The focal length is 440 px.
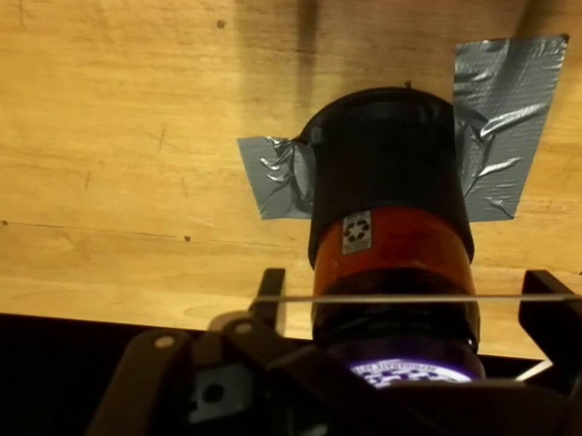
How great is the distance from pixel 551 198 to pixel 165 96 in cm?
23.5

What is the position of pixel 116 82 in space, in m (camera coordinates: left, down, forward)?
(0.089, -0.070, 0.235)

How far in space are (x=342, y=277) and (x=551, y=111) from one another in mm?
144

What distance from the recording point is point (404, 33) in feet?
0.645

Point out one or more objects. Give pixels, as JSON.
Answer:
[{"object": "rubber band", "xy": [399, 298]}]

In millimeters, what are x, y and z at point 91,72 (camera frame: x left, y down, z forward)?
(100, -74, 233)

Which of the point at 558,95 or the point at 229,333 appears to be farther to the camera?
the point at 558,95

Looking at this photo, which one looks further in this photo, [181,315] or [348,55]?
[181,315]

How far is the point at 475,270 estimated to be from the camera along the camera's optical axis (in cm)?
33.4

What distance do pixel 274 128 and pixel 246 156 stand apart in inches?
1.11

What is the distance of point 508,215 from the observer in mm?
281

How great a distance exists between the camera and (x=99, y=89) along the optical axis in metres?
0.240

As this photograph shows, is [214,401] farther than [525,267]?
No

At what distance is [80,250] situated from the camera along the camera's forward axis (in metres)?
0.362

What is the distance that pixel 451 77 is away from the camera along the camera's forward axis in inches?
8.31

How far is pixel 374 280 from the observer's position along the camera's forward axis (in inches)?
6.63

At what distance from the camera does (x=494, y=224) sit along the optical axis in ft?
0.954

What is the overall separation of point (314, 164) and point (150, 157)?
3.93 inches
